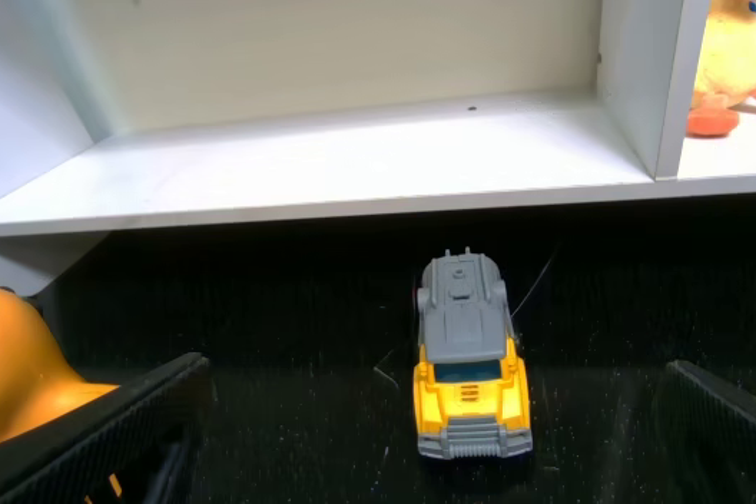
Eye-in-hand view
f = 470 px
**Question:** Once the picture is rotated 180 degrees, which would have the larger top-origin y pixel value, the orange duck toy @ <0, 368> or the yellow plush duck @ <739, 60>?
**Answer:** the yellow plush duck

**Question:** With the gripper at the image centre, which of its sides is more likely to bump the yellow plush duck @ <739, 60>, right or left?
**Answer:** right

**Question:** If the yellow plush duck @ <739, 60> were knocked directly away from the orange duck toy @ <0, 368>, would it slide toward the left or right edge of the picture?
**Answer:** right

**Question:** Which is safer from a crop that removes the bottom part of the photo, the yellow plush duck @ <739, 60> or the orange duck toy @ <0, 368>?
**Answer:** the yellow plush duck

